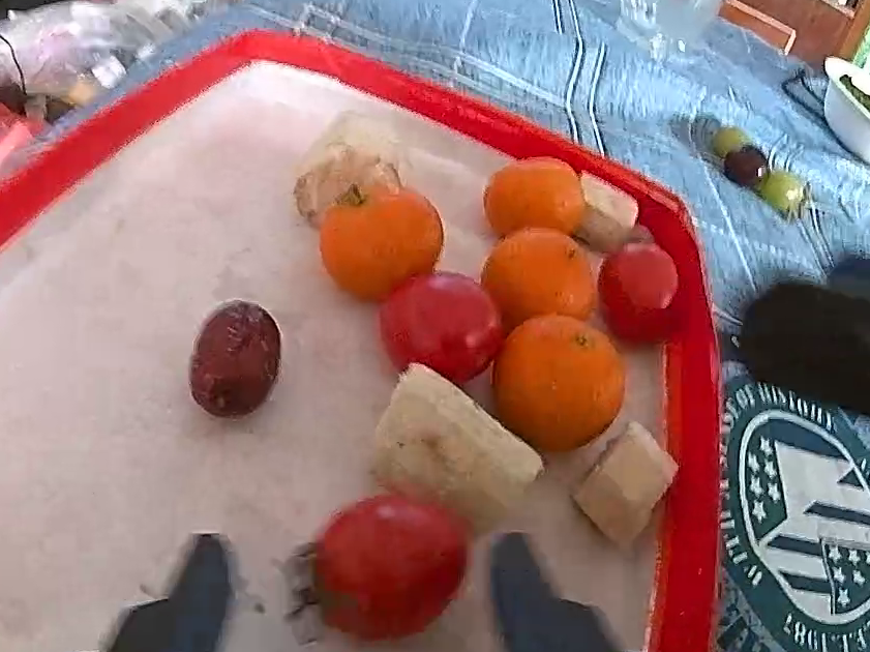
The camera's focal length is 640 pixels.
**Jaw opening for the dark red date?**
about 21 mm

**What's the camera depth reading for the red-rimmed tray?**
about 175 mm

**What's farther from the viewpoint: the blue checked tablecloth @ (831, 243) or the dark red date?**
the blue checked tablecloth

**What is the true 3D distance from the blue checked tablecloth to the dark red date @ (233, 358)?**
about 356 mm

